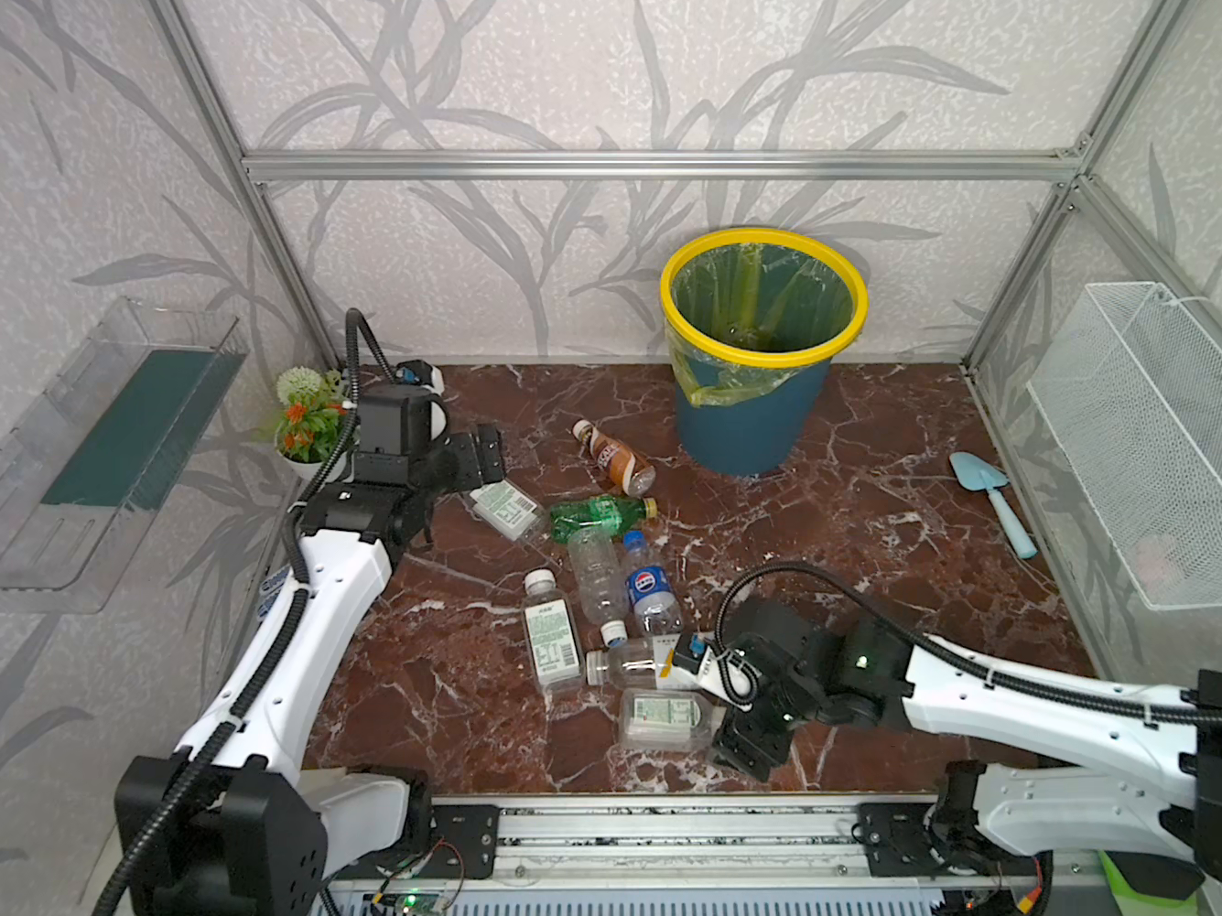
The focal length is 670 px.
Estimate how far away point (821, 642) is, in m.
0.61
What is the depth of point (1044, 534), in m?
1.07
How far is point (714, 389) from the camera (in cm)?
91.3
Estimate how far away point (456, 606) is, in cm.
93.9
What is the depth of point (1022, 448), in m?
1.16
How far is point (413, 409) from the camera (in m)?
0.61
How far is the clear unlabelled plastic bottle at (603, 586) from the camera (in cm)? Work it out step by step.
Physical span ≈ 17.0 cm
Edge pixels: (590, 526), (616, 645)
Span in pixels = √((616 − 590)² + (645 − 526)²) = 122 px
Depth = focal length × physical span / span in pixels = 670 × 17.0 / 122 = 93.4 cm
